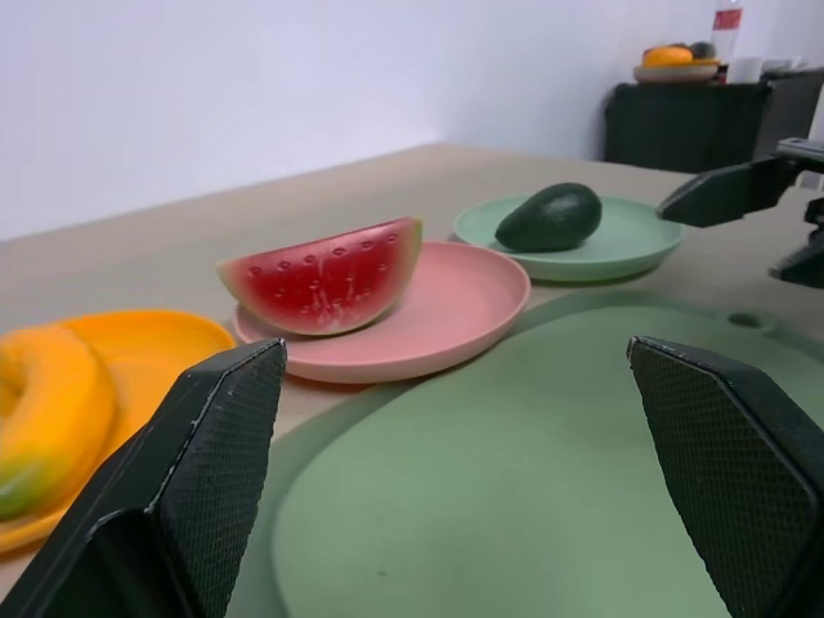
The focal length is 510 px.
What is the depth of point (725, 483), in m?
0.073
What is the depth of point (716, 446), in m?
0.074
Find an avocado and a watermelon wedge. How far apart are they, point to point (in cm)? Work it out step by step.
Avocado: at (559, 218), depth ≈ 40.7 cm
Watermelon wedge: at (330, 286), depth ≈ 31.8 cm
Gap in the image plane ≈ 18.0 cm
Depth gap = 40.7 - 31.8 = 8.9 cm
Total distance = √(gap in the image plane² + depth gap²) = √(18.0² + 8.9²) = 20.1 cm
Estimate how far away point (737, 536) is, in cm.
7.0
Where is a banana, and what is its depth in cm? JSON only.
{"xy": [58, 411], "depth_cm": 22.7}
